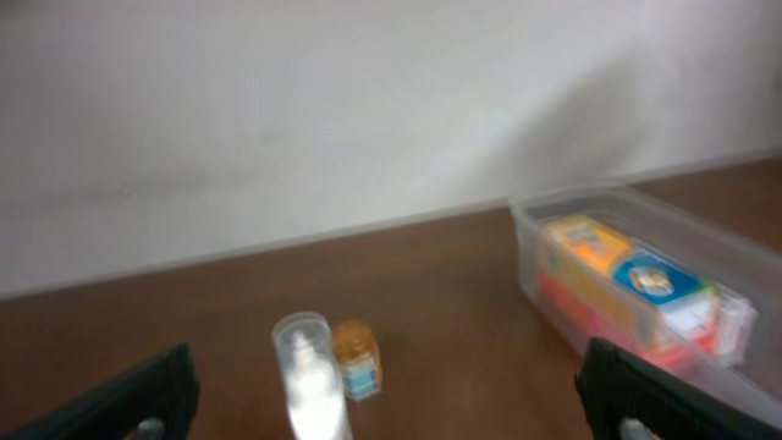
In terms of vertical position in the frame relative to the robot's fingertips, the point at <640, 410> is further down.
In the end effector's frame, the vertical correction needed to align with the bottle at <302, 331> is 7.2 cm down.
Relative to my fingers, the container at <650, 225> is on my right.
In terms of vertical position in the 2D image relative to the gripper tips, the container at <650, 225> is further up.
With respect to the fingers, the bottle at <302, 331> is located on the left.
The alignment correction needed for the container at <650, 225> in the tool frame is 27.0 cm right and 11.3 cm down.
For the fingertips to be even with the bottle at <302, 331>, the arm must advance 9.1 cm.
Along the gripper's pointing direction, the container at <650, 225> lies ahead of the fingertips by 29.7 cm.
